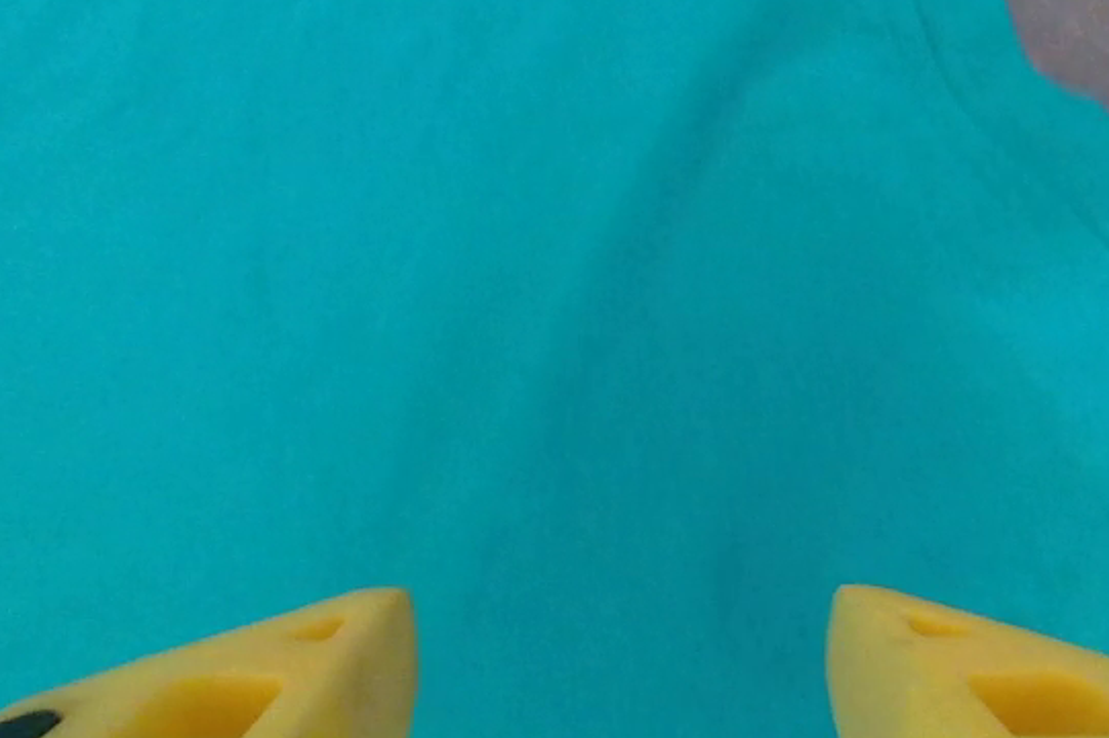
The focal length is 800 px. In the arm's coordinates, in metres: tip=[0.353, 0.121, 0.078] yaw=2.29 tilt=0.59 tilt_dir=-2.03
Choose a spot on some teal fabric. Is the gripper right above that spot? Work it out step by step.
Teal fabric: pixel (591, 242)
Where the gripper would land: (697, 538)
Offset right in the image ≈ -0.019 m
Offset up in the image ≈ 0.057 m
Image right, in the arm's axes = (cos(yaw), sin(yaw)) = (cos(2.29), sin(2.29)) = (-0.659, 0.752)
Image up, in the arm's axes = (-sin(yaw), cos(yaw)) = (-0.752, -0.659)
Move = offset right · image right + offset up · image up = -0.019 · (-0.659, 0.752) + 0.057 · (-0.752, -0.659) = (-0.030, -0.052) m
Goal = tip + move = (0.353, 0.121) + (-0.030, -0.052) = (0.323, 0.069) m
Length of the move = √((-0.030)² + (-0.052)²) = 0.060 m
Lined up (within 0.02 m)? 0.060 ≥ 0.02, so no
